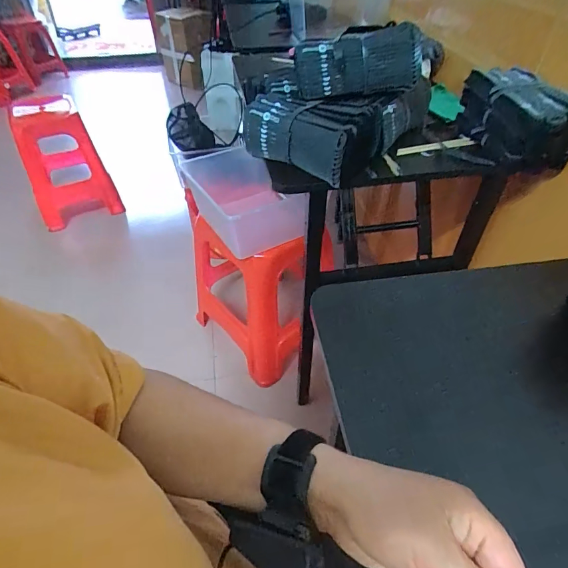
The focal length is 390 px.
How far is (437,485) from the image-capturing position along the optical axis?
0.809 ft

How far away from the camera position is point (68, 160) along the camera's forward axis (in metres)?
1.63

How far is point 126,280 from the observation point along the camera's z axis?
180.1cm

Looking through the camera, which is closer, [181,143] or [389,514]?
[389,514]

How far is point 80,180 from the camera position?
1640 mm

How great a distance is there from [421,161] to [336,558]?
0.60m

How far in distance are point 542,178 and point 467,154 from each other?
13.0cm

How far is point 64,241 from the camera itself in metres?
1.75

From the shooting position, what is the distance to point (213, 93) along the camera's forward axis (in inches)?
72.38

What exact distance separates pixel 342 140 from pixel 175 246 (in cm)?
131.3

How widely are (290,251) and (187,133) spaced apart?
679 millimetres

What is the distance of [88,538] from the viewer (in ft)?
0.56

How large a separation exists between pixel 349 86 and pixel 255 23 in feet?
2.72

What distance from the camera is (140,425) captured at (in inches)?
12.25

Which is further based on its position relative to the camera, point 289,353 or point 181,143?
point 181,143

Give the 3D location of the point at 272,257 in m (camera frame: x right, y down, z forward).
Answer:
(-0.028, -0.062, 0.914)

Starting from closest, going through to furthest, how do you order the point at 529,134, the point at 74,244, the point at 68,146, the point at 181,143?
1. the point at 529,134
2. the point at 181,143
3. the point at 68,146
4. the point at 74,244

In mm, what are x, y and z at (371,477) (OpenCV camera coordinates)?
(56, 125, 249)

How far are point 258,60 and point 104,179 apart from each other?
873mm

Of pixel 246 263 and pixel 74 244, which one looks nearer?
pixel 246 263

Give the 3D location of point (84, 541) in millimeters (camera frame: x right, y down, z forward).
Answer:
(-88, 113, 170)

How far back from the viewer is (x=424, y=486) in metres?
0.24

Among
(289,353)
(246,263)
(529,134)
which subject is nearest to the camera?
(529,134)
